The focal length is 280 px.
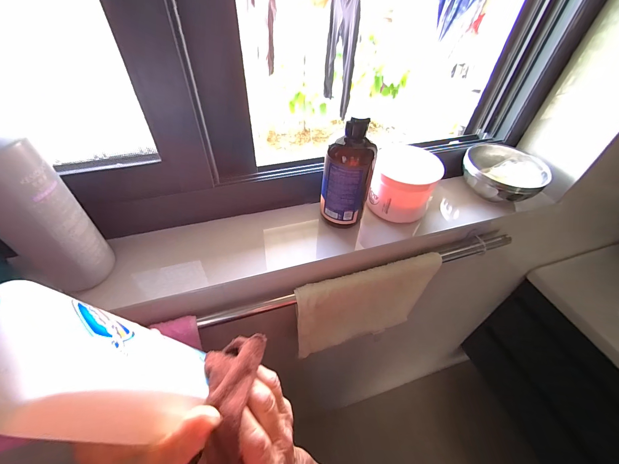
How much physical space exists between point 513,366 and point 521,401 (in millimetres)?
114

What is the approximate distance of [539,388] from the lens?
829 mm

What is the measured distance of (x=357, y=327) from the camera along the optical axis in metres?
0.53

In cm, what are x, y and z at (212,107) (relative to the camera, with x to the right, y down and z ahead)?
(-13.7, -17.6, 40.1)

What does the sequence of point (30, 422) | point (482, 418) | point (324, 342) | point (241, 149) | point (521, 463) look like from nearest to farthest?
point (30, 422) → point (241, 149) → point (324, 342) → point (521, 463) → point (482, 418)

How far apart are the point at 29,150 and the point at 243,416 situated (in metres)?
0.30

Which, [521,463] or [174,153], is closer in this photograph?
[174,153]

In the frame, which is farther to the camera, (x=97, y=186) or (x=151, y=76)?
(x=97, y=186)

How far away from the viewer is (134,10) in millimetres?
270

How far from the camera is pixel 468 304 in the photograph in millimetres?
957

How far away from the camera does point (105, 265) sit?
0.36 meters

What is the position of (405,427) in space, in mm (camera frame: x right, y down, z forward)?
(431, 880, 1281)

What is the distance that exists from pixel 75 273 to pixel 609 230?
1090 millimetres

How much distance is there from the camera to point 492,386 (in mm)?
990

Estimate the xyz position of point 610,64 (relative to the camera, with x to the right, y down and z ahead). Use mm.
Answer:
(480, -267, 454)

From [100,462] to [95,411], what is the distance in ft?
0.19

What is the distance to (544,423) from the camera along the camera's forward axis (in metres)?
0.84

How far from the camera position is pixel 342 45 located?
219.4 centimetres

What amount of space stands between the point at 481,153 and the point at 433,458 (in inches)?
50.98

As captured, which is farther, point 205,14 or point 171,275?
point 171,275

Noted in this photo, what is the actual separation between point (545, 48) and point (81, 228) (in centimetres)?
73.0

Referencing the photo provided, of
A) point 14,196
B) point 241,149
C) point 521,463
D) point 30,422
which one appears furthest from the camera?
point 521,463

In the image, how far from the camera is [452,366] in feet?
3.74
